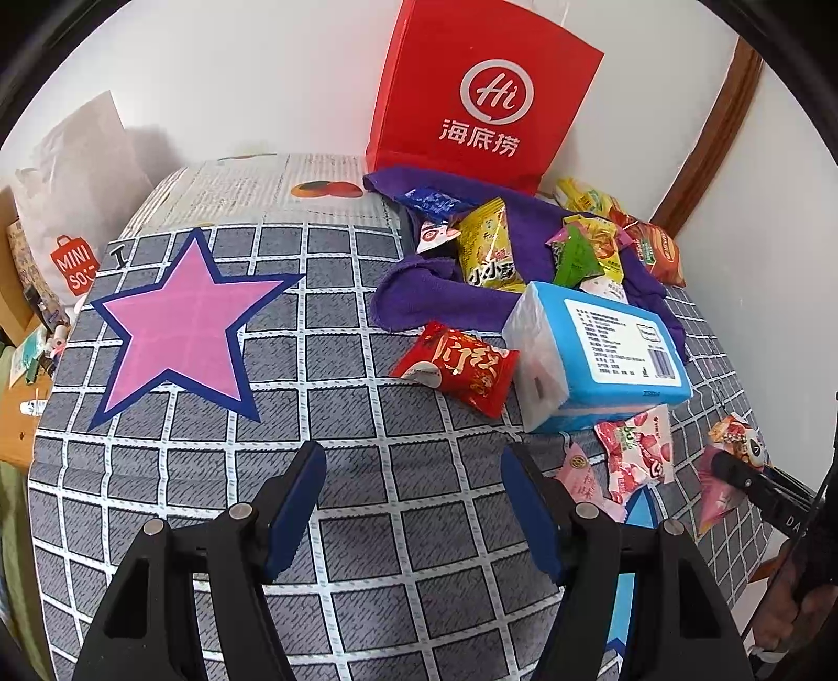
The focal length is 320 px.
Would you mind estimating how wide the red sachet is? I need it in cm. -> 4.1 centimeters
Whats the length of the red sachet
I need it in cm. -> 7.0 centimeters
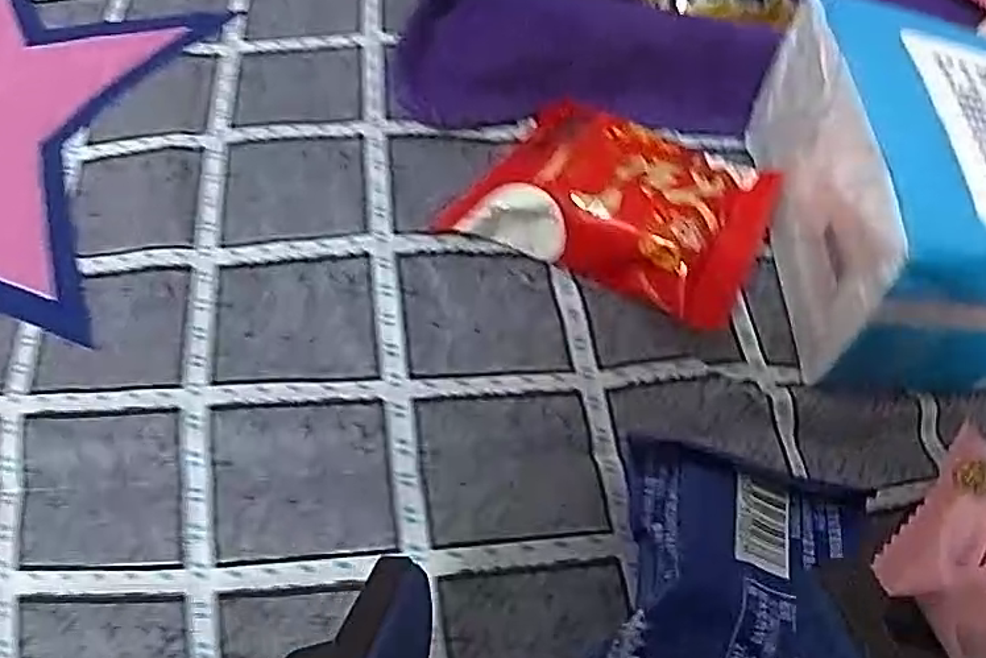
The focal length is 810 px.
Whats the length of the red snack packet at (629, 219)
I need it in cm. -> 6.6 centimeters
